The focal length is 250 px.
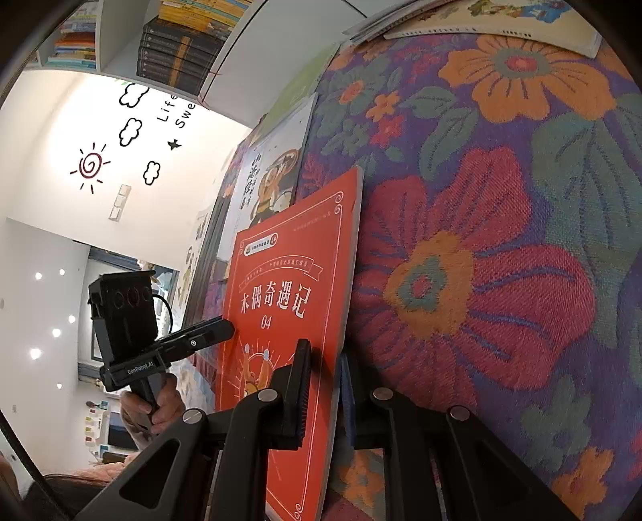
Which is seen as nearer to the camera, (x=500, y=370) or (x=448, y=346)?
(x=500, y=370)

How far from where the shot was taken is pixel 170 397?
7.22 inches

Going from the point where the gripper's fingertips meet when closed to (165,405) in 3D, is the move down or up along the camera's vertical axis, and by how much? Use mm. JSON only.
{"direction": "down", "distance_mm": 77}

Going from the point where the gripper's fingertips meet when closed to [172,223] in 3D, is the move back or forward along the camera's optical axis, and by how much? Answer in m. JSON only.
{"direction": "forward", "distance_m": 1.239}

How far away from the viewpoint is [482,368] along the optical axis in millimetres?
84

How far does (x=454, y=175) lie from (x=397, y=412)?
0.118m

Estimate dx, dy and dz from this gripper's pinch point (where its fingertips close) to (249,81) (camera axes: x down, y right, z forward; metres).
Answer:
(-0.482, -0.165, 0.259)

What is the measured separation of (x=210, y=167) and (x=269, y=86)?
1308mm

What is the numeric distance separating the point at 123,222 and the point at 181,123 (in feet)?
2.613

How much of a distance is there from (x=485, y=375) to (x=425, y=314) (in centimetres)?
4.2

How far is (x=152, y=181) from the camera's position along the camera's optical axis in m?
1.231

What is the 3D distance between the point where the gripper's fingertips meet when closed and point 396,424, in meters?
0.066

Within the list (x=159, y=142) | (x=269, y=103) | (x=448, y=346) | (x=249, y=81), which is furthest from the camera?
(x=159, y=142)

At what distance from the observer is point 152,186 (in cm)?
123.6

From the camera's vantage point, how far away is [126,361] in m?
0.147

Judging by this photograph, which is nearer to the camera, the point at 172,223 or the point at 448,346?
the point at 448,346

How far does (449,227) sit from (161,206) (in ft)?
5.599

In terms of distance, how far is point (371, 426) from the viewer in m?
0.074

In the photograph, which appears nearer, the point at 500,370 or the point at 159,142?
the point at 500,370

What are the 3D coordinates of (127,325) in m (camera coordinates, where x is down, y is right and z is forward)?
(0.035, -0.170, 0.163)

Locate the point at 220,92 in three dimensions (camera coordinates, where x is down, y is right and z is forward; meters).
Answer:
(-0.462, -0.249, 0.421)

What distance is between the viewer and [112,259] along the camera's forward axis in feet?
4.137

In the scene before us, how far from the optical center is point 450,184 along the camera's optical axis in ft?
0.369

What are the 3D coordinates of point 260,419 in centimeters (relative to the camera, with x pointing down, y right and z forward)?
(4.6, -2.2, 7.3)

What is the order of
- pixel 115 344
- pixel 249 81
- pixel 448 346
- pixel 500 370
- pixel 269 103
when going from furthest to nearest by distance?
pixel 269 103
pixel 249 81
pixel 115 344
pixel 448 346
pixel 500 370

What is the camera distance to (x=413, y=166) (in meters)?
0.133

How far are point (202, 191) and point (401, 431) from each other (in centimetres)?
177.0
